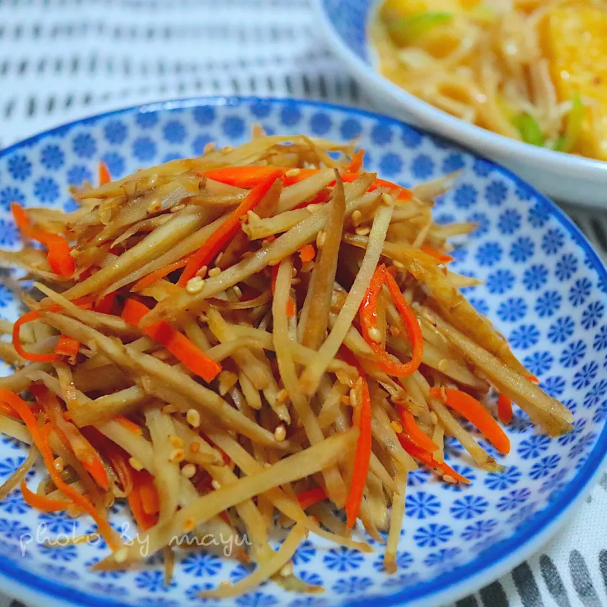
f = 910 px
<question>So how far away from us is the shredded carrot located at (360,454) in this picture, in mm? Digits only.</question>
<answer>240</answer>
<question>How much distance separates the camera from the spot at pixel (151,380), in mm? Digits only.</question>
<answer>244</answer>
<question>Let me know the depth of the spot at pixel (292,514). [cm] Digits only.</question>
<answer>23.8</answer>
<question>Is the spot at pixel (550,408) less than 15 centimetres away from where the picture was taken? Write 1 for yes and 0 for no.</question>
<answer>0</answer>
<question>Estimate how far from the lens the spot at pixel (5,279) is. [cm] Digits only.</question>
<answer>30.3</answer>
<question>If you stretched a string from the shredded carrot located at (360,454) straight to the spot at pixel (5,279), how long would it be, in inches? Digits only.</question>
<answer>5.5</answer>
